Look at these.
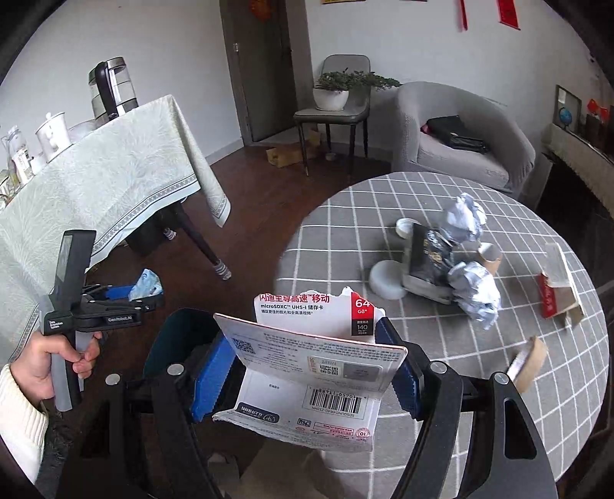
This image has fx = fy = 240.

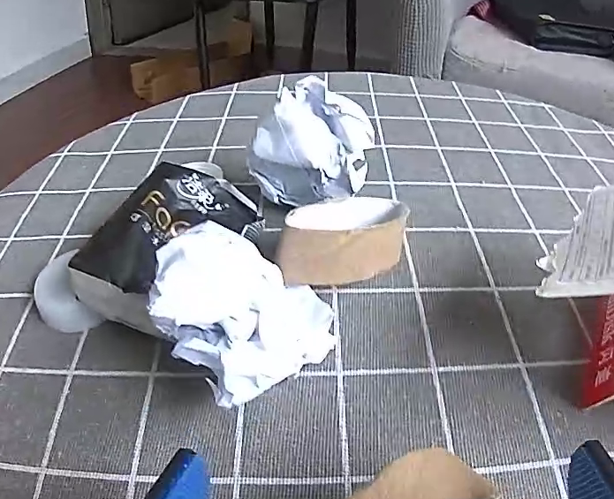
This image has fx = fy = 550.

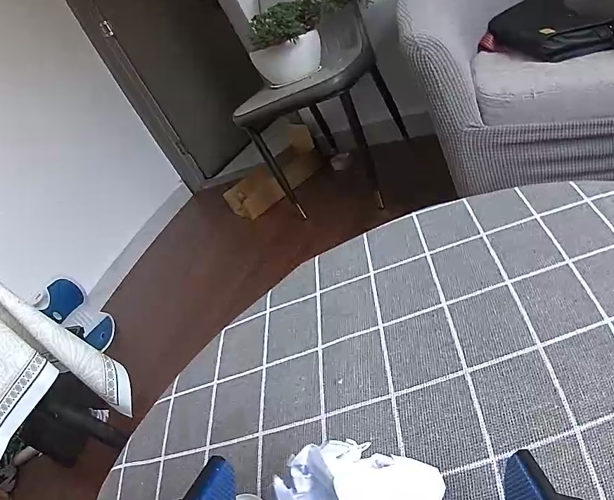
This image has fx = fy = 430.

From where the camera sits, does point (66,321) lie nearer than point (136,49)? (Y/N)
Y.
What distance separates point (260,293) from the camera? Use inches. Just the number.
50.3
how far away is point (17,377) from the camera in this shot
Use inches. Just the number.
20.3
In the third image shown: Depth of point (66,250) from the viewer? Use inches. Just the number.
71.2
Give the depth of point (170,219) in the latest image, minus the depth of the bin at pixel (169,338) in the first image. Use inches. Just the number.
71.5
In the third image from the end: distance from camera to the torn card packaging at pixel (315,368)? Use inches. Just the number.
3.6
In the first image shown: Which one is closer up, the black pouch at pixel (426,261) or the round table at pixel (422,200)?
black pouch
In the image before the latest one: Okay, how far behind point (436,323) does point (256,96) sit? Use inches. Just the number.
6.9
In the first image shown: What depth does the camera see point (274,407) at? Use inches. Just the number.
3.9
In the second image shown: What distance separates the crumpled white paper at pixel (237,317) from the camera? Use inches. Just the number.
5.7
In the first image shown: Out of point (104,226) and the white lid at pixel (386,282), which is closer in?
white lid at pixel (386,282)
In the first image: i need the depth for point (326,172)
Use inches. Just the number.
60.8
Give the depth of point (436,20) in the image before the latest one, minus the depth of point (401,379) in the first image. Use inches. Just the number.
33.7
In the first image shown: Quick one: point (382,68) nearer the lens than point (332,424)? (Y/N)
N.
